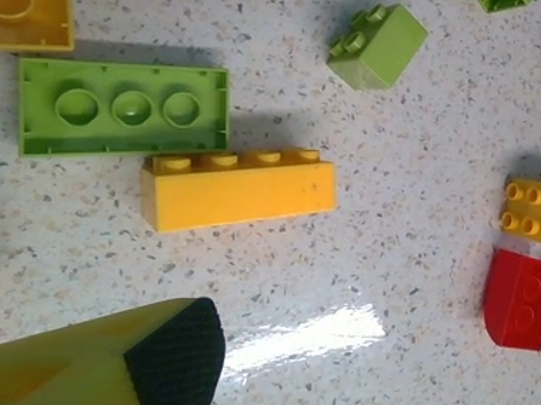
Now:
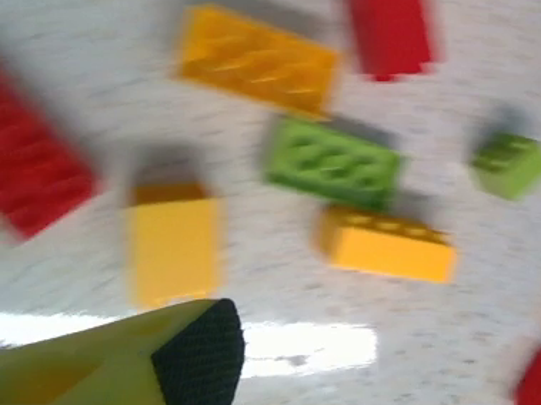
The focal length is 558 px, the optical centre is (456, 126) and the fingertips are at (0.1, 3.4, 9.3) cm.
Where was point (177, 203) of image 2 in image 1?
out of view
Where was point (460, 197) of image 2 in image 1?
[332, 105]
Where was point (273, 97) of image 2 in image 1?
out of view
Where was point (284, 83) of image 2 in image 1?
out of view
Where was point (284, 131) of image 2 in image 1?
[35, 78]
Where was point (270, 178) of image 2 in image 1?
[39, 146]
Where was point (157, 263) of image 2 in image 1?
out of view
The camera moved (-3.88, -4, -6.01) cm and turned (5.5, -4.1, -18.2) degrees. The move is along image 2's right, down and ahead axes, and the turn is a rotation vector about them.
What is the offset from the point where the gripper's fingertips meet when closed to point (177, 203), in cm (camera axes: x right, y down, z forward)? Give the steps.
Match in image 1: out of view, so can't triangulate
Depth ≈ 20.9 cm
Right of the camera ≈ -10.6 cm
Down from the camera ≈ 2.9 cm
Offset = (right, down, depth) - fingertips = (-10.6, 2.9, 20.9) - (0.1, 3.4, 9.3) = (-10.7, -0.5, 11.6) cm
Is that point where the fingertips would close? no
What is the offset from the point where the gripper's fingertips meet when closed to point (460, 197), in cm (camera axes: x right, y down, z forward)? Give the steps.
Match in image 1: (332, 105)
Lens distortion: small
Without the rotation = (332, 105) rotated by (-5.5, 4.1, 18.2) degrees = (377, 127)
Disparity in x = 377 - 460 = -83 px
Pixels from centre = 377 - 456 = -79 px
Depth = (focal length × move right - pixels from centre × move ahead) / disparity = (558 × (-3.88) - (-79) × (-6.01)) / (-83) = (-2165.04 - 474.79) / (-83) = -2639.83 / (-83) = 31.8 cm
Right of the camera = (x - centre x) × depth / focal length = (460 - 456) × 31.8 / 558 = 0.2 cm
Down from the camera = (y - centre y) × depth / focal length = (197 - 126) × 31.8 / 558 = 4.0 cm
Offset = (right, down, depth) - fingertips = (0.2, 4.0, 31.8) - (0.1, 3.4, 9.3) = (0.1, 0.6, 22.5) cm
Is that point where the fingertips would close? no
